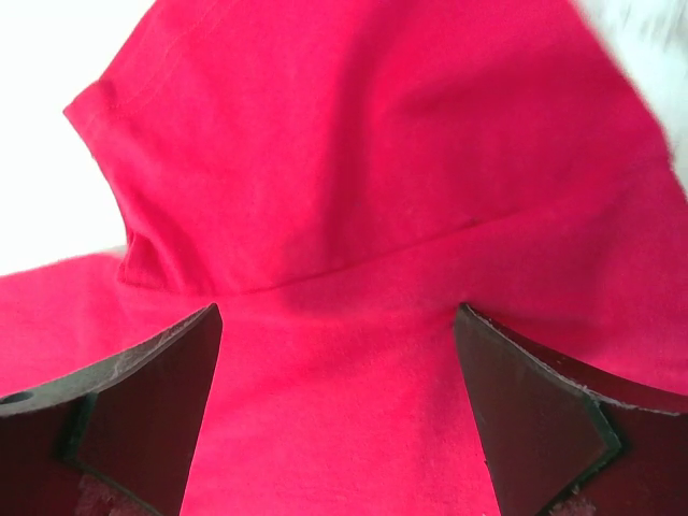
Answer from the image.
> How far is it, along the gripper's heading, from the fingertips to the red cloth at (x=335, y=171)?
1.8 inches
